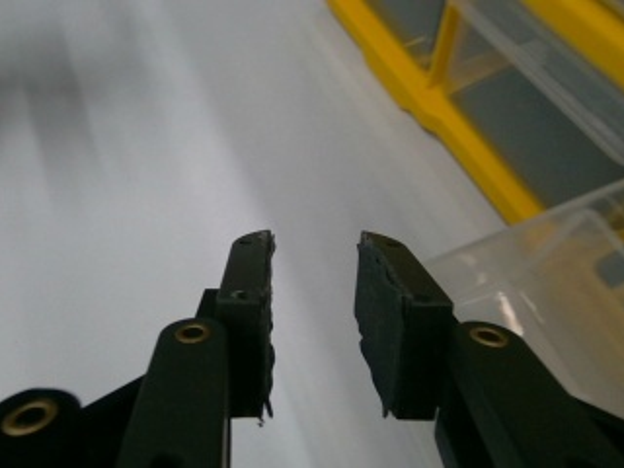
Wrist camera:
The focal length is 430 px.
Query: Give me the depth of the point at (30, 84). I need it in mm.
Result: About 331 millimeters.
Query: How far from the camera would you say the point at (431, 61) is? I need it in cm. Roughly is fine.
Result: About 25 centimeters.
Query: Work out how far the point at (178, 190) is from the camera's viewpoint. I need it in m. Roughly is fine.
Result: About 0.28 meters.
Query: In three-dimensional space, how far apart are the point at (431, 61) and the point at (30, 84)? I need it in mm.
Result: About 315 millimeters.
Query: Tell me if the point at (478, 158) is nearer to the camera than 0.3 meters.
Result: Yes.
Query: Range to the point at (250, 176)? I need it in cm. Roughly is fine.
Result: About 27 centimeters.
